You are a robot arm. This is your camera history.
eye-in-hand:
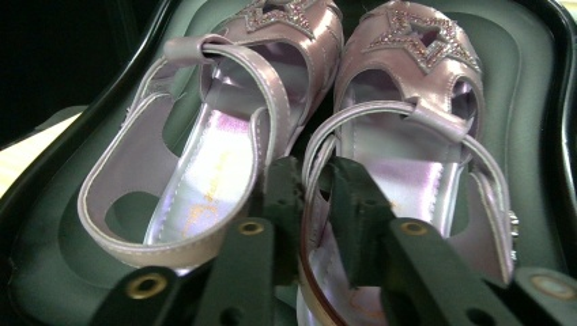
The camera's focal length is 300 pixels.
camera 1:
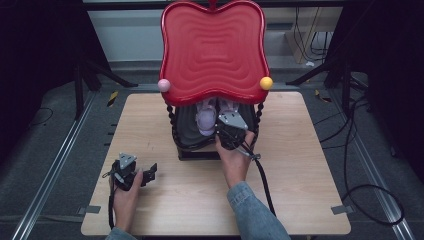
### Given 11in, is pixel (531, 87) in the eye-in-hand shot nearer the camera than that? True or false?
True.

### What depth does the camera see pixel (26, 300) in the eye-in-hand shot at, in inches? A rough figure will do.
5in.

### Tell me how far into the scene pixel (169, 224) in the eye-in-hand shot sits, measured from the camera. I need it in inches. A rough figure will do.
6in.

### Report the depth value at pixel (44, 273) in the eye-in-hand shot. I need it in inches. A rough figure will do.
6in.

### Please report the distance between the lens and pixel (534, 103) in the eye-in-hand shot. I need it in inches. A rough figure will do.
6in.

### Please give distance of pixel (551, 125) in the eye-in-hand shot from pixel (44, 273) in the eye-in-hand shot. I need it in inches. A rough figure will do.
10in.

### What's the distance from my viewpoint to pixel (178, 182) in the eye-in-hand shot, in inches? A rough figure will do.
6in.

